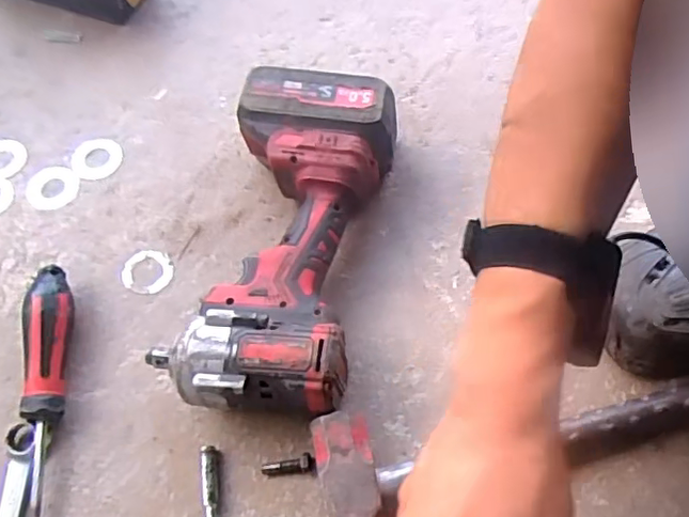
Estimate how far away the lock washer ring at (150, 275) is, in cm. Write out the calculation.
Edges: (121, 272), (174, 272)
Physical size across the view ≈ 4.3 cm
Size in the image = 174 - 121 = 53 px
Focal length ≈ 610 px
Depth = focal length × physical size / size in the image = 610 × 4.3 / 53 = 49.5 cm
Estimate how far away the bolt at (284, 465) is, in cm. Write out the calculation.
Edges: (260, 471), (315, 462)
Physical size across the view ≈ 4.0 cm
Size in the image = √((315 - 260)² + (471 - 462)²) = 56 px
Depth = focal length × physical size / size in the image = 610 × 4.0 / 56 = 43.6 cm
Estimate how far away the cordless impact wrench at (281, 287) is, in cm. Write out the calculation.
Edges: (309, 70), (237, 410)
Physical size across the view ≈ 26.6 cm
Size in the image = √((309 - 237)² + (410 - 70)²) = 348 px
Depth = focal length × physical size / size in the image = 610 × 26.6 / 348 = 46.6 cm
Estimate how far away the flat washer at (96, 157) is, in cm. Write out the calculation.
Edges: (70, 160), (123, 160)
Physical size across the view ≈ 4.7 cm
Size in the image = 123 - 70 = 53 px
Depth = focal length × physical size / size in the image = 610 × 4.7 / 53 = 54.1 cm
